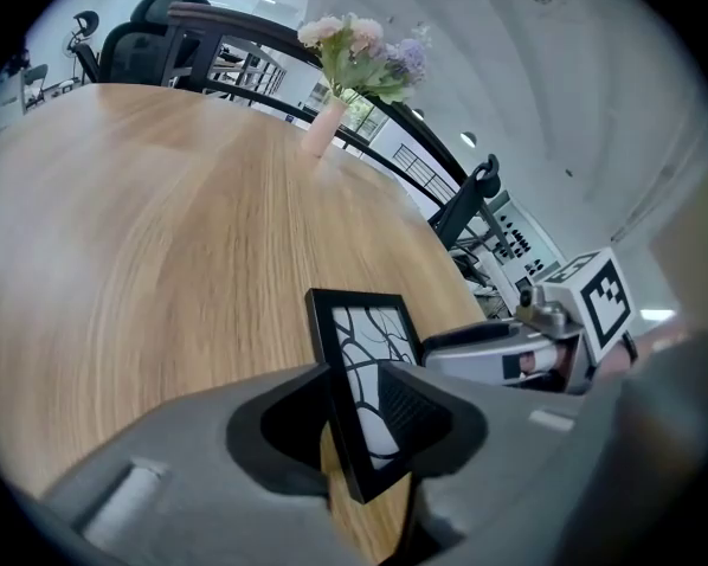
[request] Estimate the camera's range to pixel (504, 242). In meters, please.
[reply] 1.767 m
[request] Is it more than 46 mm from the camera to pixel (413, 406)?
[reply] Yes
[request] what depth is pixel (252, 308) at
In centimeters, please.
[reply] 11.4 cm
